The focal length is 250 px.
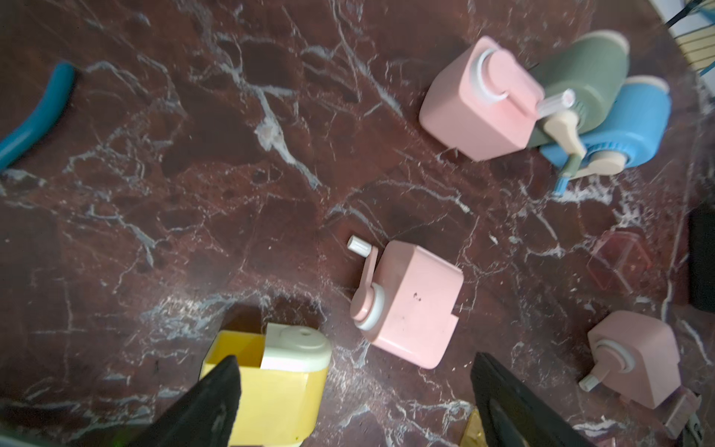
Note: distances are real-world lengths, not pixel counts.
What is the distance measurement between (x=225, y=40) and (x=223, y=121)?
59 mm

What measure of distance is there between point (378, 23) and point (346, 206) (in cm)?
16.2

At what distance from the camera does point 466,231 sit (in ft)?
0.872

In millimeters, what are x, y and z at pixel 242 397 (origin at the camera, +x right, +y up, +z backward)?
(-73, -104, -159)

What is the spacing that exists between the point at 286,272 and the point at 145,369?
117 millimetres

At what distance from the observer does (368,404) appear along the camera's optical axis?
0.775 feet

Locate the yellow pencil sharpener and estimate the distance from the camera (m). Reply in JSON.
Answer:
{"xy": [277, 390], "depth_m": 0.165}

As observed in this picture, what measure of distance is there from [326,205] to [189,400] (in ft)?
0.536

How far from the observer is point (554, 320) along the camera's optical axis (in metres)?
0.307

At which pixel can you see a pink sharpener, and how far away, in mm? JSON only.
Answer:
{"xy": [409, 305], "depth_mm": 185}

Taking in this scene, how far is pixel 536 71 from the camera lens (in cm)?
24.4

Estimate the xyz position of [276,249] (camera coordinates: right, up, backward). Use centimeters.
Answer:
(-6.7, -2.2, -20.9)

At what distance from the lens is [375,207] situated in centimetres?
23.4

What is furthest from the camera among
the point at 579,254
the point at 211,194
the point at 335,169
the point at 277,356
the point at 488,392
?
the point at 579,254

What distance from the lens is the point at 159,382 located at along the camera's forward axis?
186 millimetres

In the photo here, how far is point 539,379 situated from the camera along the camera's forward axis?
0.990 ft

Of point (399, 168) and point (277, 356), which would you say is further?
point (399, 168)

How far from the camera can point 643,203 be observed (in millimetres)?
356

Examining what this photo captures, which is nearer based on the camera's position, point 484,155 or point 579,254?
point 484,155
